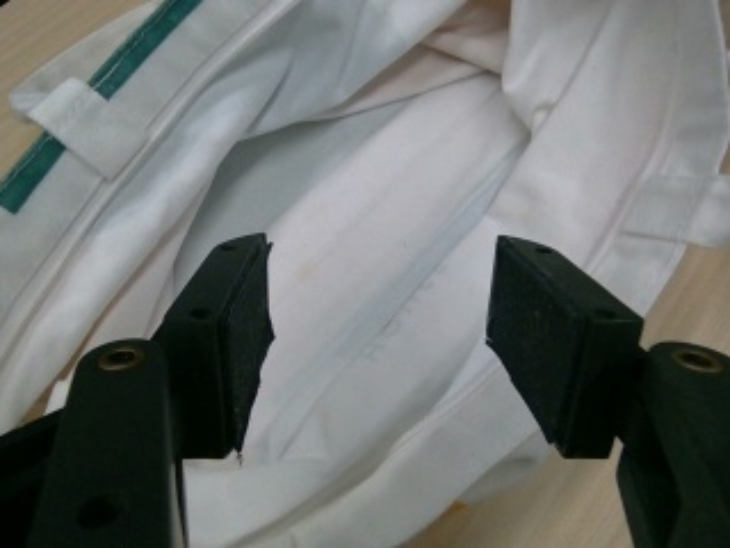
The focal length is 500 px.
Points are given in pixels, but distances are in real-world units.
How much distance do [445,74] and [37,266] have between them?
0.217 m

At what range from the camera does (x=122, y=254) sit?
7.37 inches

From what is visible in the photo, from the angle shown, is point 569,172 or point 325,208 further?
point 325,208

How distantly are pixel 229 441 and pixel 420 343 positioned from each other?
104 mm

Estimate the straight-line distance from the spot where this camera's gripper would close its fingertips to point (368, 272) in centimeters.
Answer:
11.8

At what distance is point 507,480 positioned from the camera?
0.159 meters

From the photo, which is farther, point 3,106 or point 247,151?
point 3,106

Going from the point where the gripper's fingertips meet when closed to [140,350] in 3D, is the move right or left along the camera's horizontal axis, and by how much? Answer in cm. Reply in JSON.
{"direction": "left", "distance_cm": 3.5}

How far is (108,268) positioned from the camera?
184 millimetres

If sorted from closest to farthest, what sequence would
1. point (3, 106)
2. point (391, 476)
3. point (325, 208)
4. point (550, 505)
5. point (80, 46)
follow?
point (391, 476), point (550, 505), point (325, 208), point (80, 46), point (3, 106)

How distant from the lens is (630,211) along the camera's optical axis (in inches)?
7.23

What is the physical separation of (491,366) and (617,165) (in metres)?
0.097

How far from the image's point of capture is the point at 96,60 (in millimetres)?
301

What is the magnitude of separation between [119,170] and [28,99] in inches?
3.30

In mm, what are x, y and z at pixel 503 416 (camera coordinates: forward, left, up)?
(155, -43, -44)

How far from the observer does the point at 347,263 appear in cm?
22.9

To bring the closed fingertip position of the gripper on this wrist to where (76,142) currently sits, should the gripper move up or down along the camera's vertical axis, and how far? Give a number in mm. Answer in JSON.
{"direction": "up", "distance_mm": 43}

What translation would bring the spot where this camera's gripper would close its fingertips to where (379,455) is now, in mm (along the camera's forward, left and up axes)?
(53, -4, -63)

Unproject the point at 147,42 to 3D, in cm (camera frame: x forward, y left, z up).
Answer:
(19.0, 8.5, 9.1)

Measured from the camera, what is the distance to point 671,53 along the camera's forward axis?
19.4 centimetres

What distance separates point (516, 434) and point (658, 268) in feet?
0.236

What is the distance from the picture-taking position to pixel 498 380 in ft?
0.547

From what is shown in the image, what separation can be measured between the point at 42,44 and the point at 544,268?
1.314ft

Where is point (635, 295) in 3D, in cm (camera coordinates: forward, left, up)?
(16.3, -8.8, -0.7)

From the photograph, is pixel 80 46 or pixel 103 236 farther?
pixel 80 46

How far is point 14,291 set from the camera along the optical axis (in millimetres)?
167

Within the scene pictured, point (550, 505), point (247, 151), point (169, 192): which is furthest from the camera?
point (247, 151)
